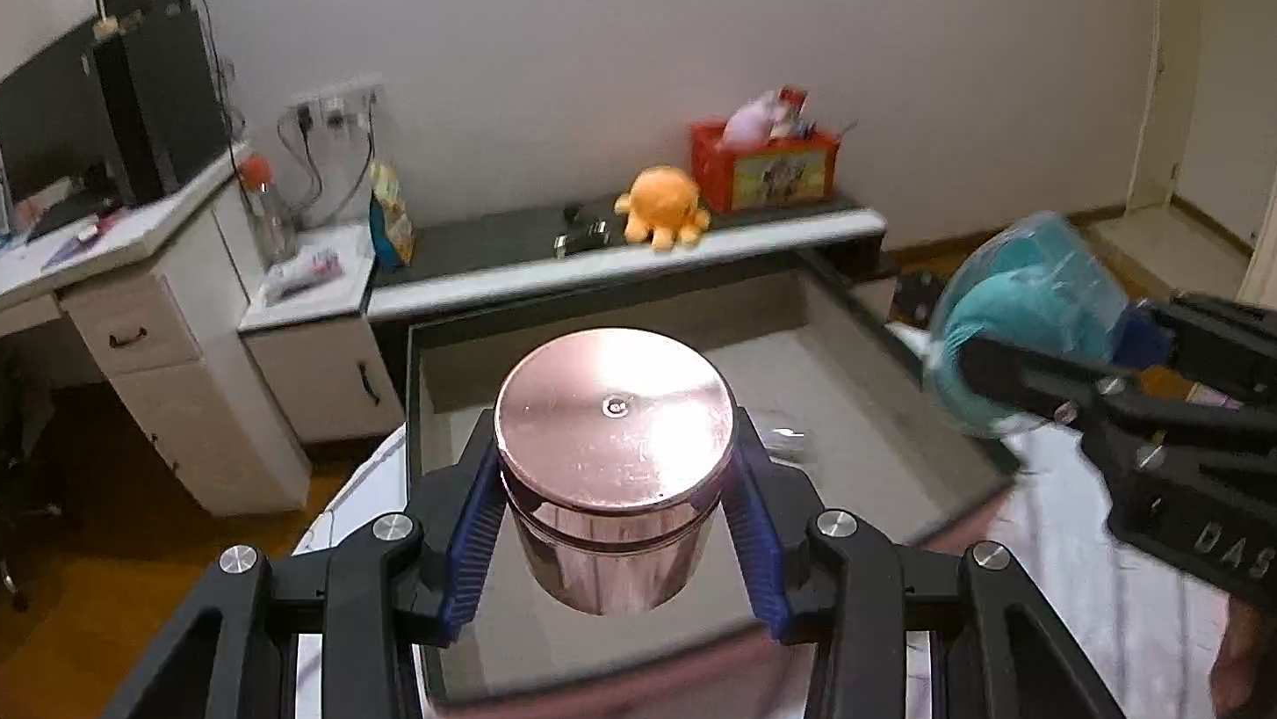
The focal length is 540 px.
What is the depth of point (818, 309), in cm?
36.2
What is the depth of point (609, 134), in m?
1.296
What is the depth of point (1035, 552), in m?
0.197
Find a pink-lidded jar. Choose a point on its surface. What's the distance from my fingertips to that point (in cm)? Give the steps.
Where the fingertips would meet: pixel (607, 424), depth: about 13.1 cm
Pink-lidded jar: pixel (613, 424), depth: about 9.7 cm
Forward = object depth - fingertip depth = 9.7 - 13.1 = -3.4 cm
Right of the fingertips: about 0.1 cm
Down from the fingertips: about -0.9 cm
Distance = sqrt(forward^2 + right^2 + down^2) = sqrt((-3.4)^2 + 0.1^2 + (-0.9)^2) = 3.5 cm
